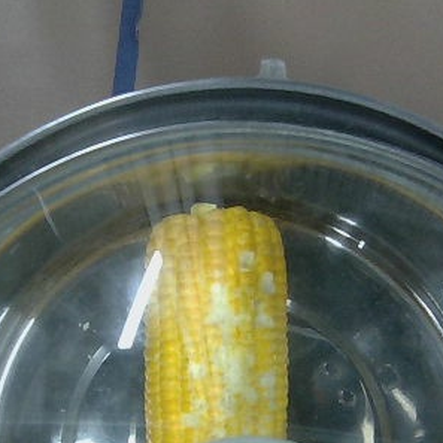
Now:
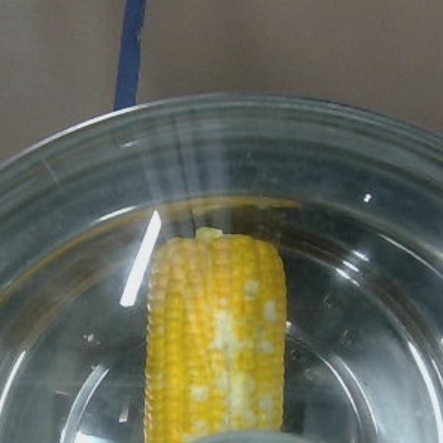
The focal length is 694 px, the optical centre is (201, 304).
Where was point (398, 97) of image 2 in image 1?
[398, 86]
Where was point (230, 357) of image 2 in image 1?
[227, 331]
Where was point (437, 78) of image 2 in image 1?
[437, 67]
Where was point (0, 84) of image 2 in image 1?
out of view
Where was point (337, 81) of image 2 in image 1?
[336, 70]
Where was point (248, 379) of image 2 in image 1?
[247, 354]
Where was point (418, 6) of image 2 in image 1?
out of view
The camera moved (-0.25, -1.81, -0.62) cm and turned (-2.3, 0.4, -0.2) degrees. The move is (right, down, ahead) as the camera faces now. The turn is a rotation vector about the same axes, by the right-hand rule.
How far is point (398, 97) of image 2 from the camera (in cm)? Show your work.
Same point in image 1: (398, 86)
Lens distortion: small
Corrected for the turn = (398, 86) rotated by (2.3, -0.4, 0.2) degrees = (396, 56)
Shift in y = 56 - 97 = -41 px
Pixels from centre = 56 - 304 = -248 px
Depth = (focal length · move down - pixels from centre · move ahead) / shift = (694 · (-1.81) - (-248) · (-0.62)) / (-41) = (-1256.14 - 153.76) / (-41) = -1409.9 / (-41) = 34.4 cm
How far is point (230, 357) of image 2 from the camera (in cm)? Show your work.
Same point in image 1: (227, 331)
Lens distortion: small
Corrected for the turn = (227, 331) rotated by (2.3, -0.4, 0.2) degrees = (222, 303)
Shift in y = 303 - 357 = -54 px
Pixels from centre = 303 - 304 = -1 px
Depth = (focal length · move down - pixels from centre · move ahead) / shift = (694 · (-1.81) - (-1) · (-0.62)) / (-54) = (-1256.14 - 0.62) / (-54) = -1256.76 / (-54) = 23.3 cm
